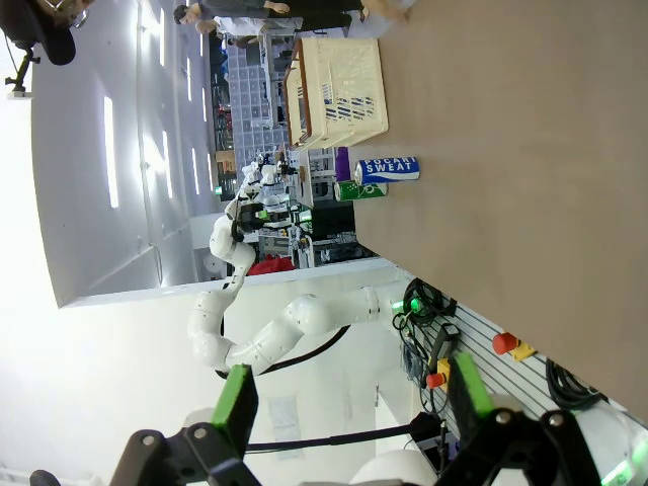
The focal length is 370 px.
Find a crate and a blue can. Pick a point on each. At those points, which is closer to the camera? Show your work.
Crate: at (336, 106), depth ≈ 83.5 cm
Blue can: at (395, 169), depth ≈ 72.7 cm
Compare the depths: 72.7 < 83.5
Closer: blue can
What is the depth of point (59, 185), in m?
2.10
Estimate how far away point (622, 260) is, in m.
0.29
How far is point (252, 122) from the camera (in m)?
6.61
